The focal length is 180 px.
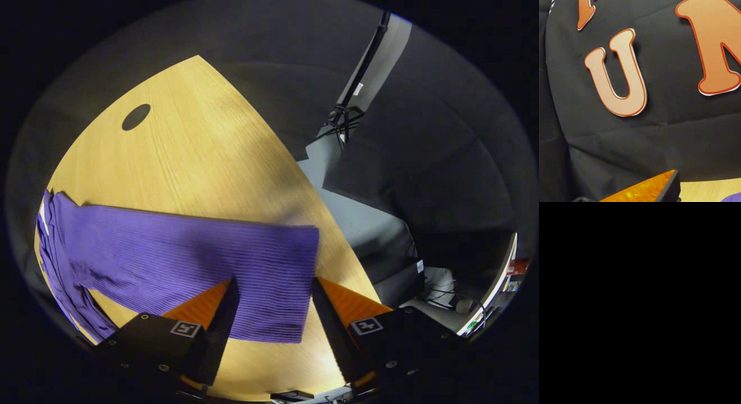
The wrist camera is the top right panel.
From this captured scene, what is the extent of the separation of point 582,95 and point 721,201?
77.9 cm

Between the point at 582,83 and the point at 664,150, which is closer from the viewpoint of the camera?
the point at 664,150

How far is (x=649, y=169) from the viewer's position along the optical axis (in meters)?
0.775

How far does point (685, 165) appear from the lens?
0.659 metres

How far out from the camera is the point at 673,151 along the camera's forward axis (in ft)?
2.141

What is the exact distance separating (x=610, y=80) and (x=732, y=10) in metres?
0.529

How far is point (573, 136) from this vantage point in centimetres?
94.3

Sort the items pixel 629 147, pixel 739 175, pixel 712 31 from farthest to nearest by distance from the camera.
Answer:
pixel 629 147, pixel 739 175, pixel 712 31

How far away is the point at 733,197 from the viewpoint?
0.462 metres

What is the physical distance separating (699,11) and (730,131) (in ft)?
1.417

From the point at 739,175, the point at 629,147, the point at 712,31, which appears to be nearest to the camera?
the point at 712,31

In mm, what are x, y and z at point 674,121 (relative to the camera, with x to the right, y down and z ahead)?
(116, 80, 592)

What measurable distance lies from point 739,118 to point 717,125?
77mm

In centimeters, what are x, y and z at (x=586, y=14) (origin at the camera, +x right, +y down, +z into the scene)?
(-31.3, -45.0, 75.7)

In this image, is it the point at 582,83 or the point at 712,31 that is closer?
the point at 712,31

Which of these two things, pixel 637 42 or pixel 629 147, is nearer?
pixel 637 42

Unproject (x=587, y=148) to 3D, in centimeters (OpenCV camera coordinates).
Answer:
(-31.2, 27.8, 92.1)

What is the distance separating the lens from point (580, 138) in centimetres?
92.3

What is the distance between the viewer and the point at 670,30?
0.497 meters

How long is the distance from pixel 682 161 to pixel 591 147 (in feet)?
1.654

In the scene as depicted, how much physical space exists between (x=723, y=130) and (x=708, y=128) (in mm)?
51

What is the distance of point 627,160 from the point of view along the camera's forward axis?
32.42 inches

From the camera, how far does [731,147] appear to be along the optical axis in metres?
0.517
